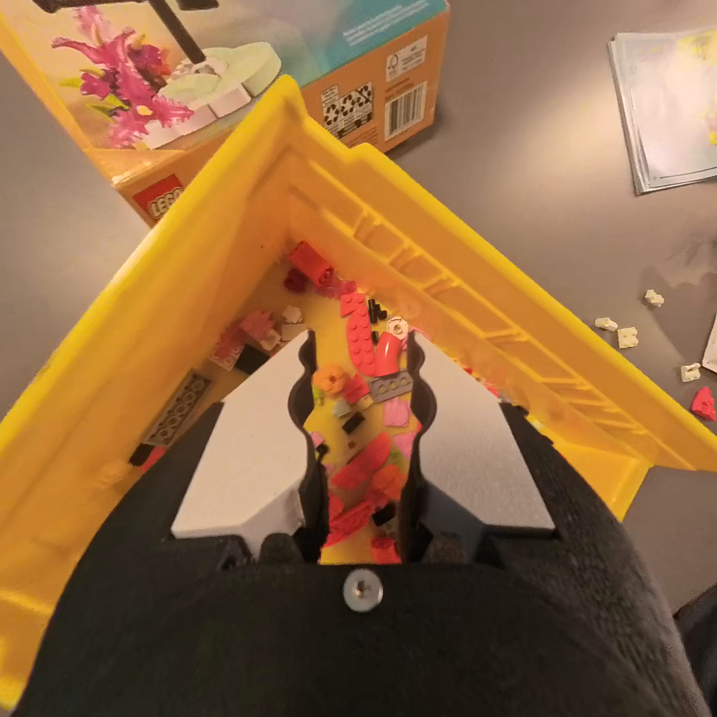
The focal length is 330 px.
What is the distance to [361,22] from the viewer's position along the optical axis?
16.1 centimetres

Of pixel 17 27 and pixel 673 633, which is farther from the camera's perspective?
pixel 17 27

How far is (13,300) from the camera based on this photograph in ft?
0.601

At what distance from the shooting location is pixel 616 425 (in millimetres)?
184

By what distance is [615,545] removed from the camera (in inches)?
2.27

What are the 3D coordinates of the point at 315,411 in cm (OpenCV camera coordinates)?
(-2.7, 3.5, 21.3)

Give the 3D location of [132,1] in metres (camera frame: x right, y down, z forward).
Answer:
(-0.091, -0.144, 0.140)

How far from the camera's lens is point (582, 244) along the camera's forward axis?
0.864 ft

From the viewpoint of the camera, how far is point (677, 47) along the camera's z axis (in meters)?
0.285

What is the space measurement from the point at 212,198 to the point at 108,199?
125 mm

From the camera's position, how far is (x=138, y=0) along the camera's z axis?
0.141 metres

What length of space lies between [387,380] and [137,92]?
0.184 m

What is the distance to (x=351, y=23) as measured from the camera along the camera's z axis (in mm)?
160

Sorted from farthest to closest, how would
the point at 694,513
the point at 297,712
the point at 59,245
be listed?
the point at 694,513, the point at 59,245, the point at 297,712

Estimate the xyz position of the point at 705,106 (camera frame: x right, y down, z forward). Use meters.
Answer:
(0.308, -0.221, 0.287)

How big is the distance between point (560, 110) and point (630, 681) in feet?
1.148

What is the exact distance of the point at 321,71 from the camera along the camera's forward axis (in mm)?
156

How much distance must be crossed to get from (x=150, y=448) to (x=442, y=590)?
0.635 ft

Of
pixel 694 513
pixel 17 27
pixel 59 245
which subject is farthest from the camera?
pixel 694 513

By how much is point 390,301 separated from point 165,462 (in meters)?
0.161

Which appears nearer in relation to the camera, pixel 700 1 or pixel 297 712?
pixel 297 712

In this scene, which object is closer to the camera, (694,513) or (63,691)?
(63,691)

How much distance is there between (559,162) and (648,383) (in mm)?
205
